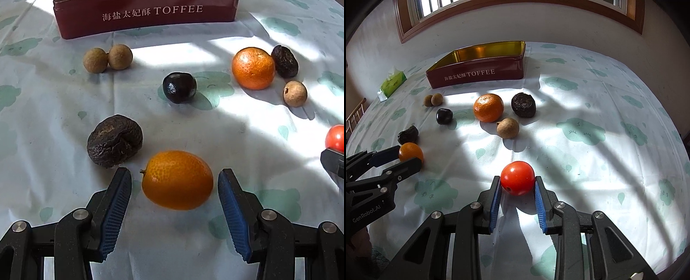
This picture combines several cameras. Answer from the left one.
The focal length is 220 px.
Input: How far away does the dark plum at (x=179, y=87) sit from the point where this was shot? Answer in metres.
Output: 0.162 m
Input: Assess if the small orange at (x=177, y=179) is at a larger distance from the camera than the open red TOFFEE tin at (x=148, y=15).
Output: No
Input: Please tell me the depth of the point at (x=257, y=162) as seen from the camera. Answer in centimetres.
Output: 15.1 cm
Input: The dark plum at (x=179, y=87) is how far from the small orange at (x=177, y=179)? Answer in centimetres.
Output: 7.9 cm
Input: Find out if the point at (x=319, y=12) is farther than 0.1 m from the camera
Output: Yes
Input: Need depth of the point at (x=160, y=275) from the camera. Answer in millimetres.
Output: 109 mm
